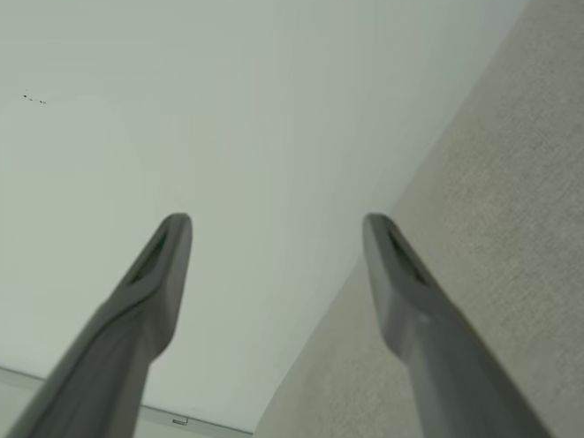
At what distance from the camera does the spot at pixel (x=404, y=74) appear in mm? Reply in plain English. The camera is 579 millimeters from the spot at pixel (x=404, y=74).
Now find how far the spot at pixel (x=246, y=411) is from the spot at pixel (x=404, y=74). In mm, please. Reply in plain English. roughly 885 millimeters
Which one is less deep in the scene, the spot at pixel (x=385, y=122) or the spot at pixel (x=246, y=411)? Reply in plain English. The spot at pixel (x=385, y=122) is the nearer one.
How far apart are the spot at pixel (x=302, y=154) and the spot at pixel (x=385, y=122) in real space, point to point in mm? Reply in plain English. approx 130 millimeters
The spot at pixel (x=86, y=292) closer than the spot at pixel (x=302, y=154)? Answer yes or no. no
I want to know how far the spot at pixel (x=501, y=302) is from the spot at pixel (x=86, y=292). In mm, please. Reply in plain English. 836 millimeters or so.
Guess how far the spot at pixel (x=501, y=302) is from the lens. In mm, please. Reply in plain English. Approximately 260 millimeters.
